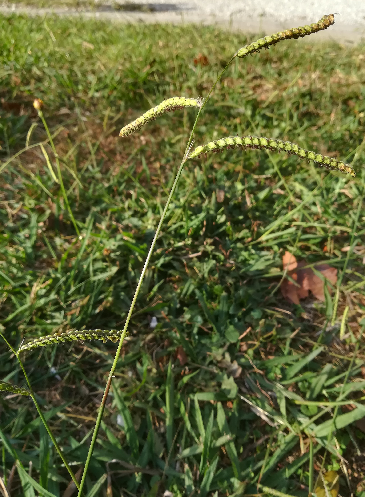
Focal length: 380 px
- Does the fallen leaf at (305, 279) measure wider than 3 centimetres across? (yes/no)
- yes
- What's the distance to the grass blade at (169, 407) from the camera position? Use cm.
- The range from the camera to the grass blade at (169, 407) is 27.9 centimetres.
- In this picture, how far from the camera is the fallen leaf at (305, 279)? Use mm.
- The camera sees the fallen leaf at (305, 279) at a depth of 348 millimetres.
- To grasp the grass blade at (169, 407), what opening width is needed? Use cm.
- The breadth of the grass blade at (169, 407) is about 0.5 centimetres.
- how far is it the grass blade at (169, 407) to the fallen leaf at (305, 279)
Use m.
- Going straight from the grass blade at (169, 407) to the fallen leaf at (305, 279) covers 0.165 metres.
